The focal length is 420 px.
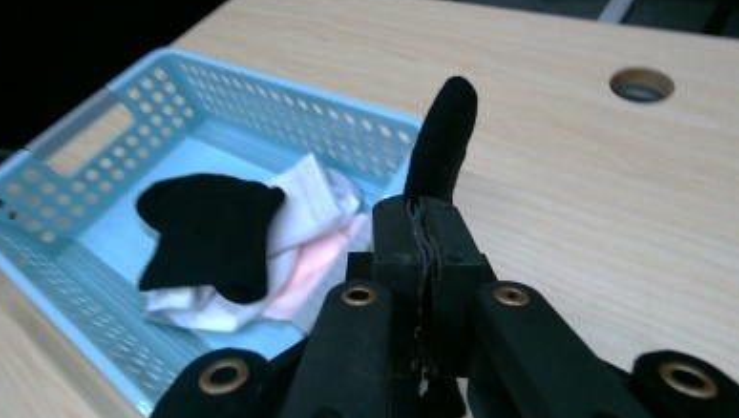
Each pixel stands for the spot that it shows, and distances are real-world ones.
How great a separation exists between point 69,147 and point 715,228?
1.990 feet

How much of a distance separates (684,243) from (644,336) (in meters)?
0.074

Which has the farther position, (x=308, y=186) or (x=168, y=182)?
(x=168, y=182)

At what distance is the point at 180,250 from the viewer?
0.288 meters

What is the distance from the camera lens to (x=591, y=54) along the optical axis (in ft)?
1.267

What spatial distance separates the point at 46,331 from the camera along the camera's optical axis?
326mm

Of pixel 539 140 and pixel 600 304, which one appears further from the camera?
pixel 539 140

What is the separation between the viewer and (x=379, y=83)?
0.424m

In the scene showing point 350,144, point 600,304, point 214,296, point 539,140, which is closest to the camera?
point 600,304

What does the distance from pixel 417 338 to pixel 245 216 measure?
0.753ft

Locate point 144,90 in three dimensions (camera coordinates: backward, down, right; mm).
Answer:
(-379, -108, -206)

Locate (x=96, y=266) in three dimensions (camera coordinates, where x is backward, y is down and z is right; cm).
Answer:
(-35.2, 4.8, -23.0)

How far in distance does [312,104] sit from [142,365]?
201mm

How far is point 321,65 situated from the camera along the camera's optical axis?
461mm

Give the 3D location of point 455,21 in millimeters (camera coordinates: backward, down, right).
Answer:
(-460, -210, 96)

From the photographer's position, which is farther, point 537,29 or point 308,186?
point 537,29

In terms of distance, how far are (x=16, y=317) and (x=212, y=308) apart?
18.7 centimetres

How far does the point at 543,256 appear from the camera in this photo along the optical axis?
28.0cm

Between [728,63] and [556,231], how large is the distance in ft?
0.759

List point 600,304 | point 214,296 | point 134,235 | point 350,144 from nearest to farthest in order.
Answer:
1. point 600,304
2. point 214,296
3. point 350,144
4. point 134,235

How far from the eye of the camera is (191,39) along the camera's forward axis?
0.558m

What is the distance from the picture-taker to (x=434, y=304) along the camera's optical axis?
0.079m

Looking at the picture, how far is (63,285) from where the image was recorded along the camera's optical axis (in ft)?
0.969
